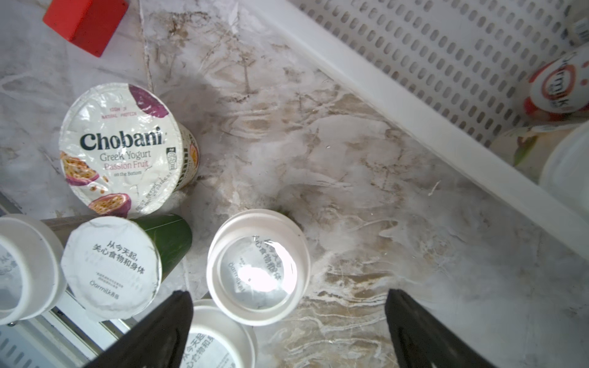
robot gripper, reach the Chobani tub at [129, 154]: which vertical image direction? Up.
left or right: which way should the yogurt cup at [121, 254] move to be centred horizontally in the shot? Right.
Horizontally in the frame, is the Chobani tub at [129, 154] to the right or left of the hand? Left.
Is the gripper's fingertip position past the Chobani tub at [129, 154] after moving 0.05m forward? No.
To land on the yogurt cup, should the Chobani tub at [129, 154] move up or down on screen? Down.
